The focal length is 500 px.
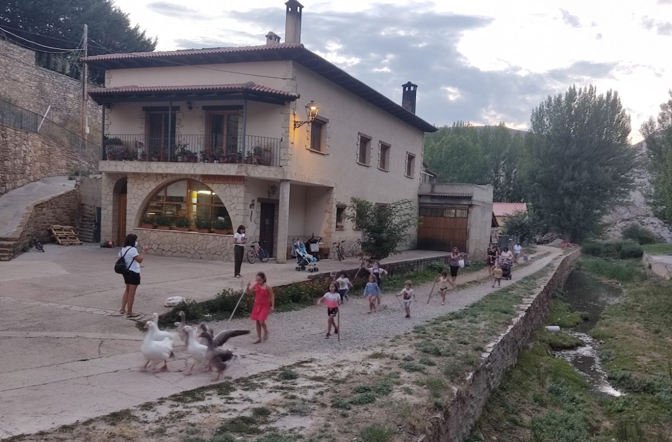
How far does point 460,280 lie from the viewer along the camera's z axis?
20391mm

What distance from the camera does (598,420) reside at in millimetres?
9352

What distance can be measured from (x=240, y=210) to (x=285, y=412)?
12.3m

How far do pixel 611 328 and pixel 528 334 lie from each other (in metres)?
4.90

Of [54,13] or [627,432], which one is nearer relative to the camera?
[627,432]

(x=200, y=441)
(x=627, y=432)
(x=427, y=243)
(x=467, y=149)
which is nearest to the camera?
(x=200, y=441)

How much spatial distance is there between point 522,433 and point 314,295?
666 cm

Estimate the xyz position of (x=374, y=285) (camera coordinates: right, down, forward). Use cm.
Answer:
(98, 164, 1268)

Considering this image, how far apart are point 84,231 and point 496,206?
40.2 meters

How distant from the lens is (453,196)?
28047mm

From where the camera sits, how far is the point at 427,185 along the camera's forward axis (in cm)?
3034

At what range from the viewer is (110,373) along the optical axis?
6297mm

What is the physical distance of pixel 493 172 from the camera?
185ft

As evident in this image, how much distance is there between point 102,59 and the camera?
1906cm

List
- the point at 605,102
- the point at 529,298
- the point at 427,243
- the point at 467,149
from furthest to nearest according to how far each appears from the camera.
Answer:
the point at 467,149 > the point at 605,102 > the point at 427,243 > the point at 529,298

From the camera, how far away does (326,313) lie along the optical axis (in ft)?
40.0

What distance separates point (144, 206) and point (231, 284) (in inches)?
316

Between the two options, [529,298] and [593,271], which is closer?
[529,298]

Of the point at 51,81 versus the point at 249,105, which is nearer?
the point at 249,105

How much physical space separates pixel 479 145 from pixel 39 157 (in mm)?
44818

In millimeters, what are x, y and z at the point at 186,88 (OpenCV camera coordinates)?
(-5053, -4465, 16859)

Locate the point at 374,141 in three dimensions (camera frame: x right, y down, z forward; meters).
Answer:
(1.87, -3.84, 24.12)

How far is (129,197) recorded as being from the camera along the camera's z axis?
18828 mm
